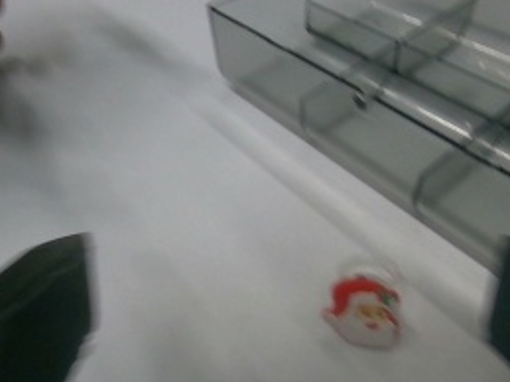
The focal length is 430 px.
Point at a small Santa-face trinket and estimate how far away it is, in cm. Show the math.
Location: (363, 319)
Endpoints: (333, 303), (397, 316)
Apparent size = sqrt((397 - 333)**2 + (316 - 303)**2) = 65 px
True size ~ 1.9 cm
Distance from the camera = focal length * true size / apparent size = 430 * 1.9 / 65 = 12.6 cm
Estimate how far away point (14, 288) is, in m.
0.066
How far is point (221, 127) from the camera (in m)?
0.208
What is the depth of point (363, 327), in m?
0.130
